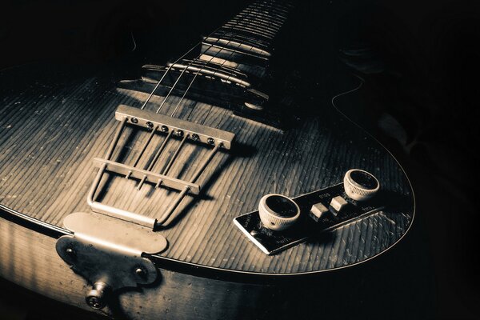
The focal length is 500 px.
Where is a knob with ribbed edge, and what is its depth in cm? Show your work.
Pixel: (278, 212)
Edge pixels: (258, 206), (298, 218)
Size in the image = √((298 − 258)² + (218 − 206)²) = 42 px
Actual size ≈ 2.6 cm
Depth = focal length × actual size ÷ size in the image = 500 × 2.6 ÷ 42 = 31.0 cm
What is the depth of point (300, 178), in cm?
37.1
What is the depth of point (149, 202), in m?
0.336
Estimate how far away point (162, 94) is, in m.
0.414
